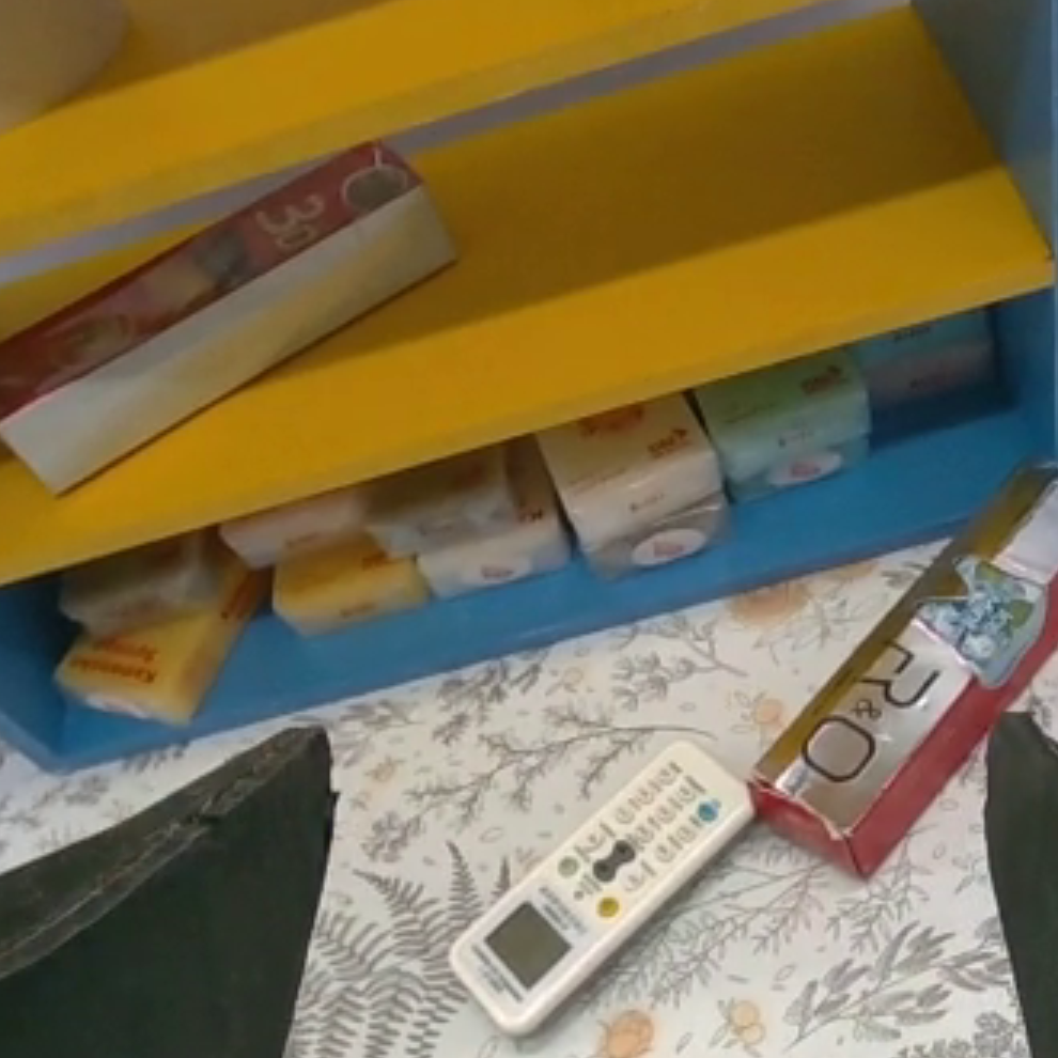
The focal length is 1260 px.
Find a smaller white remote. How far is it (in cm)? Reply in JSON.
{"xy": [642, 848], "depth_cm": 49.1}
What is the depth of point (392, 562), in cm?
58.9
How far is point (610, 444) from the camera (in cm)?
56.3
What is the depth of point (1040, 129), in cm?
43.5
